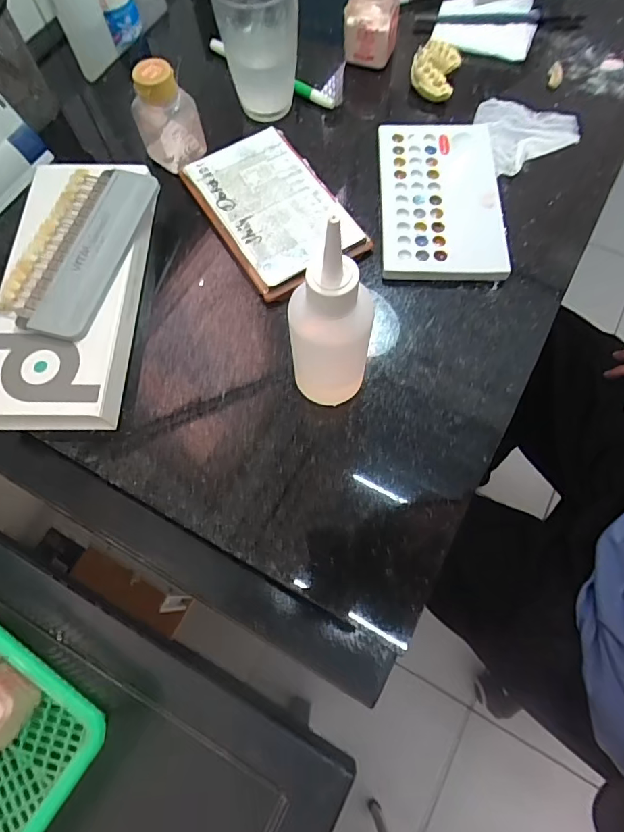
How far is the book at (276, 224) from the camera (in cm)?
37.7
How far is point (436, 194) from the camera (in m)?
0.371
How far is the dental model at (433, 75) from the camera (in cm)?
42.5
